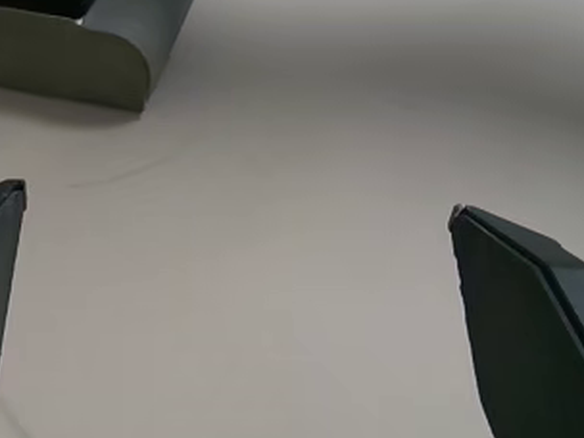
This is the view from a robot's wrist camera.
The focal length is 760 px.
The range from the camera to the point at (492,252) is 0.115 m.
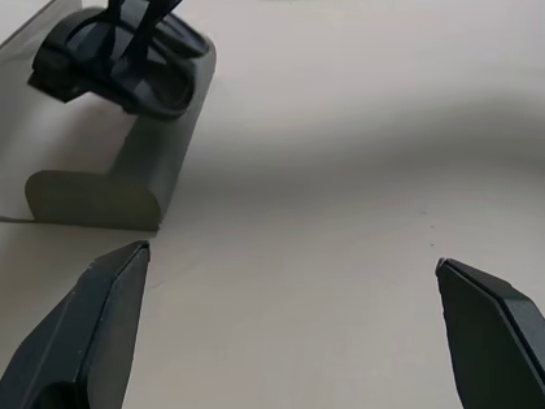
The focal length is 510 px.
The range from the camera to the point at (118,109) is 0.297 m.
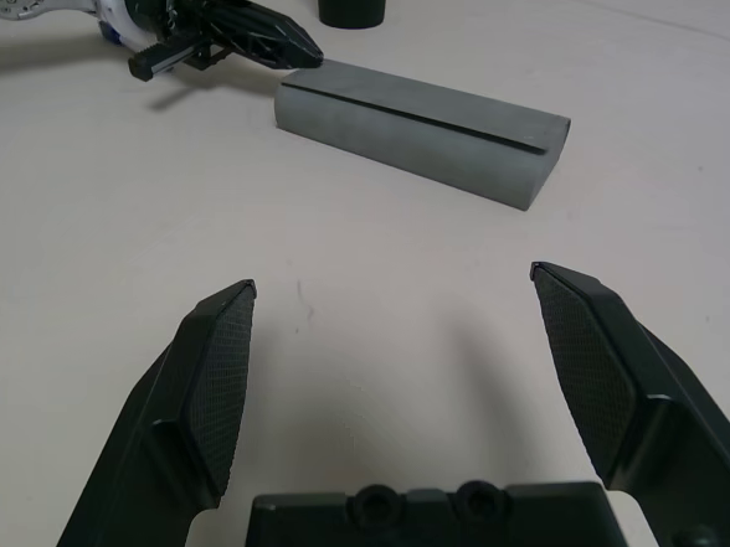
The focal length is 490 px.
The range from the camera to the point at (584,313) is 0.101 m.
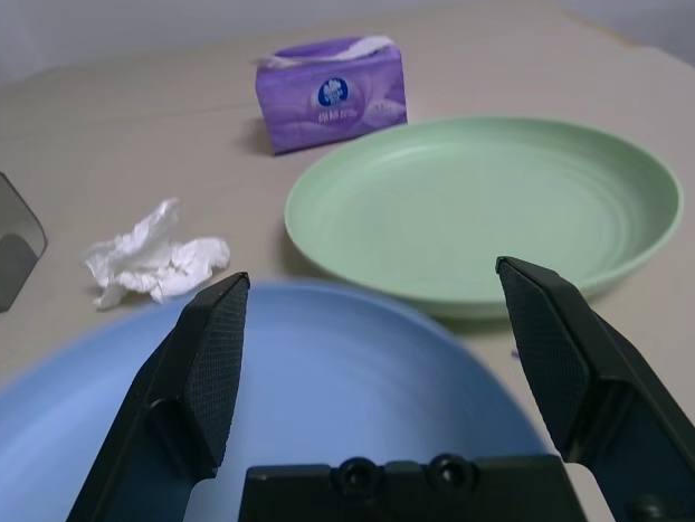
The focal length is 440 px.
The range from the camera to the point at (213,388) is 0.097 m.
